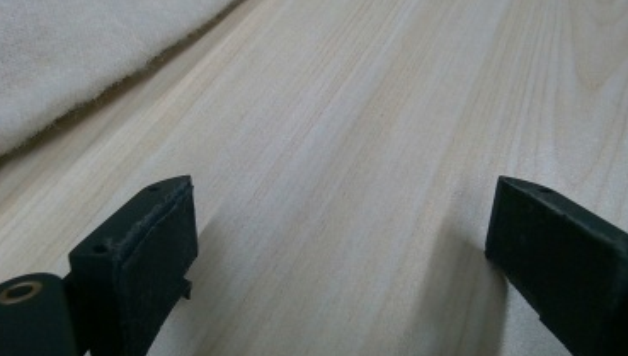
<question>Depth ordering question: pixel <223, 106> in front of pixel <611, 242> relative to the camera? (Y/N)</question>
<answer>N</answer>
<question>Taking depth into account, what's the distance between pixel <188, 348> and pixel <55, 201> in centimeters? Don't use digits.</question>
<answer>Six centimetres</answer>
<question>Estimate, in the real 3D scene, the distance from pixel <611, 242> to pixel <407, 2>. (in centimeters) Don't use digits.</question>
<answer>Twelve centimetres</answer>
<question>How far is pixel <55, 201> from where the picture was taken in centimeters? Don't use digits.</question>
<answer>Eleven centimetres</answer>
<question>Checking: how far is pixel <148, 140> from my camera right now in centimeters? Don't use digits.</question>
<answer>Twelve centimetres</answer>
